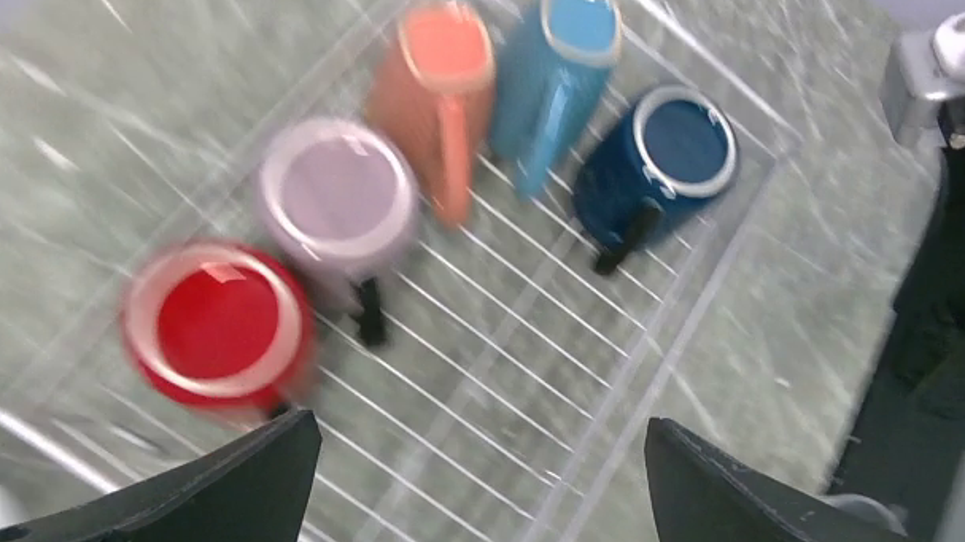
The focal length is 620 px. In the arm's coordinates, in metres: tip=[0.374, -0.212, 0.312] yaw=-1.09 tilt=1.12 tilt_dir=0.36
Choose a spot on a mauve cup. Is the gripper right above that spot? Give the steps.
Mauve cup: pixel (339, 191)
Where the gripper would land: (395, 474)
Error right in the picture ≈ -0.045 m
Error up in the picture ≈ 0.138 m
Picture right, in the arm's axes = (cos(yaw), sin(yaw)) = (cos(-1.09), sin(-1.09)) = (0.462, -0.887)
Picture up, in the arm's axes = (-sin(yaw), cos(yaw)) = (0.887, 0.462)
Move = error right × picture right + error up × picture up = -0.045 × (0.462, -0.887) + 0.138 × (0.887, 0.462) = (0.102, 0.104) m
Goal = tip + move = (0.374, -0.212) + (0.102, 0.104) = (0.476, -0.108) m
Length of the move = √(0.102² + 0.104²) = 0.146 m
Lined up (within 0.02 m)? 0.146 ≥ 0.02, so no
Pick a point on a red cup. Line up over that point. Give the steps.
Red cup: pixel (215, 315)
Where the gripper would land: (395, 474)
Error right in the picture ≈ -0.097 m
Error up in the picture ≈ 0.067 m
Picture right, in the arm's axes = (cos(yaw), sin(yaw)) = (cos(-1.09), sin(-1.09)) = (0.462, -0.887)
Picture up, in the arm's axes = (-sin(yaw), cos(yaw)) = (0.887, 0.462)
Move = error right × picture right + error up × picture up = -0.097 × (0.462, -0.887) + 0.067 × (0.887, 0.462) = (0.015, 0.117) m
Goal = tip + move = (0.374, -0.212) + (0.015, 0.117) = (0.389, -0.095) m
Length of the move = √(0.015² + 0.117²) = 0.118 m
Lined up before the move (within 0.02 m)? 0.118 ≥ 0.02, so no
